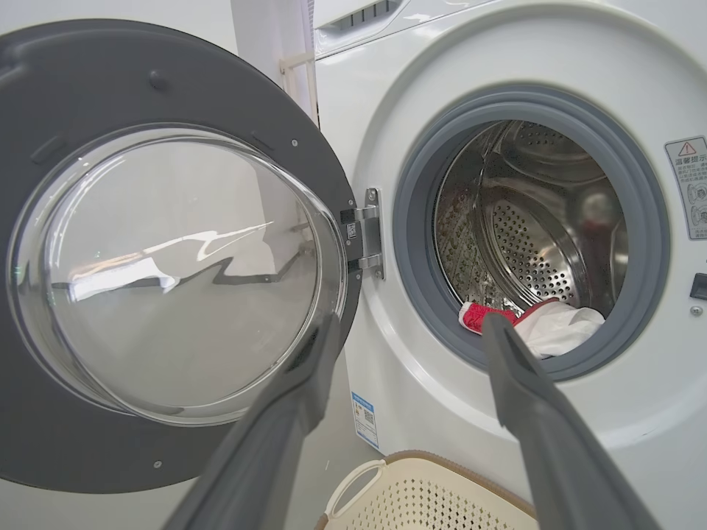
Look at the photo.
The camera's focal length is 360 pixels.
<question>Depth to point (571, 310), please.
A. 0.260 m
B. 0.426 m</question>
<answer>B</answer>
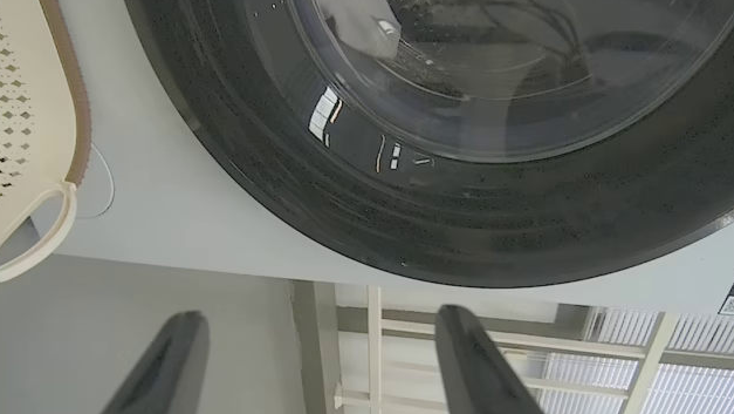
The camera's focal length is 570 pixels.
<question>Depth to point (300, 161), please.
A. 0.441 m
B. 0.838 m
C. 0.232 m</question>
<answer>A</answer>
